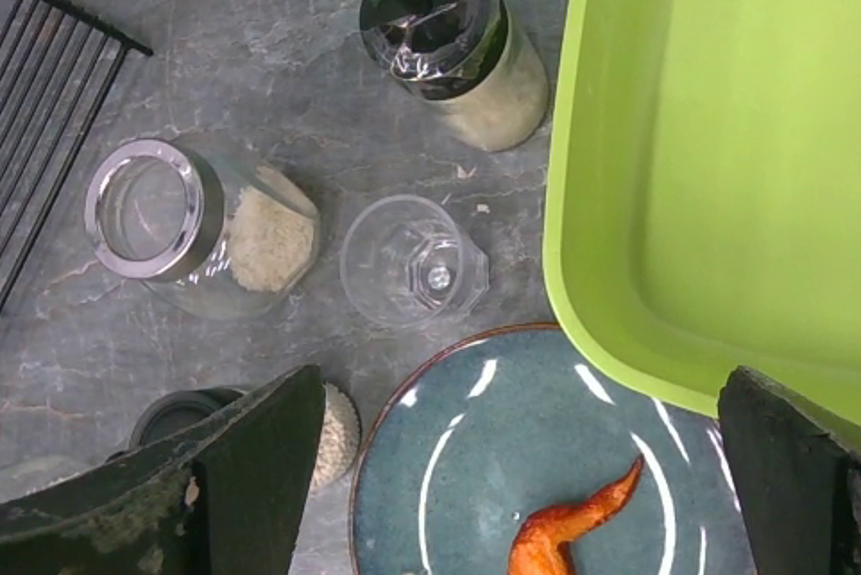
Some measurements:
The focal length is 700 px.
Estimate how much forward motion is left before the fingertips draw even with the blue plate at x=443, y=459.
96 mm
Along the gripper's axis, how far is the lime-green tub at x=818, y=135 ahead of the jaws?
210 mm
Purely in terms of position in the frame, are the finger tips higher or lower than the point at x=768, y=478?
higher
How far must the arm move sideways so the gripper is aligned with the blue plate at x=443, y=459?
left: 43 mm
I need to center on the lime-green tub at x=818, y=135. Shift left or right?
right
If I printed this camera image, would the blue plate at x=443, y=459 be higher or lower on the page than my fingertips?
lower
